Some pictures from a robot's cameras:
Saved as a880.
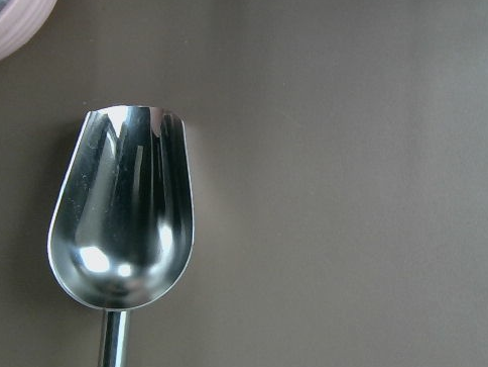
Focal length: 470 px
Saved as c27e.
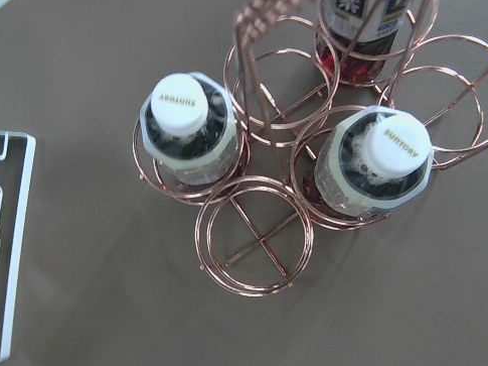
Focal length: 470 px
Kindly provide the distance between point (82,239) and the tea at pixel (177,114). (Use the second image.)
approximately 21.5 cm

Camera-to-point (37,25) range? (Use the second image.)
approximately 46.8 cm

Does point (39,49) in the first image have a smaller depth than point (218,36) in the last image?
yes

